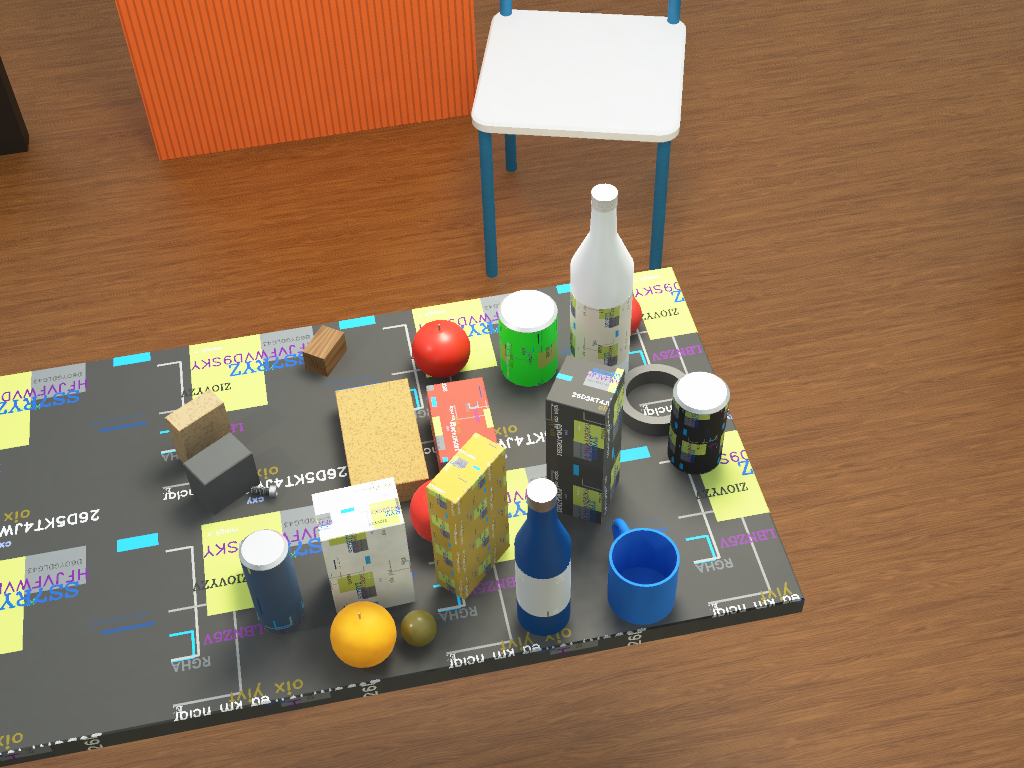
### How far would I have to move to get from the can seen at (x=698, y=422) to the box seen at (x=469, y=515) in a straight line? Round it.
It comes to 0.3m.

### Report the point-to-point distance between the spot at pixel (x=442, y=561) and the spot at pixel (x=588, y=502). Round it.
approx 0.2m

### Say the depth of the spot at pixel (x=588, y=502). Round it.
Depth: 1.6m.

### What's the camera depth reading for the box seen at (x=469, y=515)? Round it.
1.5m.

